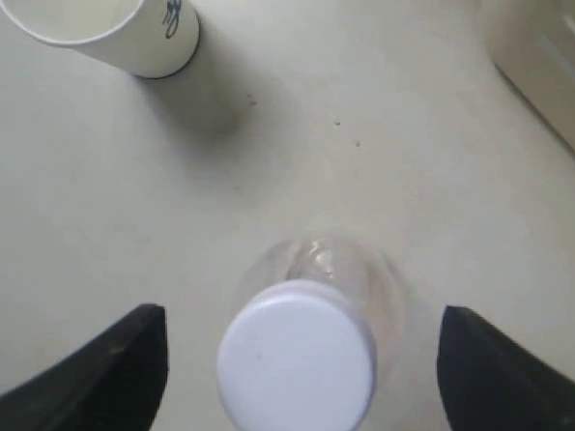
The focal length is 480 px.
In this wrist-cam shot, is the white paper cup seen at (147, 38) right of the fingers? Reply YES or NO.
NO
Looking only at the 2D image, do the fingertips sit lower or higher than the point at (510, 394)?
higher
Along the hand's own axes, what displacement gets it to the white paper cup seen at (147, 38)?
left: 7.2 cm / up: 6.9 cm / forward: 13.6 cm
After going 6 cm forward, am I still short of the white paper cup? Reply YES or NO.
YES
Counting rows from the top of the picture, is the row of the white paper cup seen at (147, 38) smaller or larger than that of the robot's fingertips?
smaller
